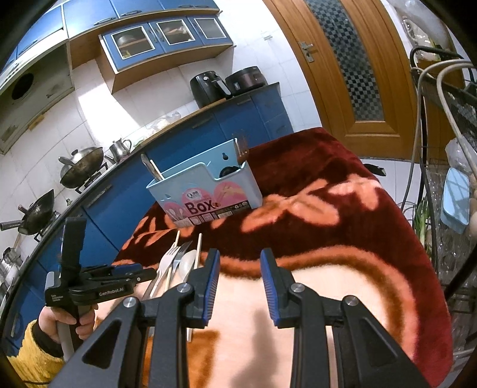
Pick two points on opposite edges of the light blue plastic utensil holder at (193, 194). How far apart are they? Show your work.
True size ~ 12.7 cm
Edge pixels: (189, 158), (217, 219)
Size in pixels = sqrt((217 - 189)**2 + (219 - 158)**2) = 67 px
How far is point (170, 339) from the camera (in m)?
0.049
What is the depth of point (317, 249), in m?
0.181
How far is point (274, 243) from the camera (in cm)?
21.7
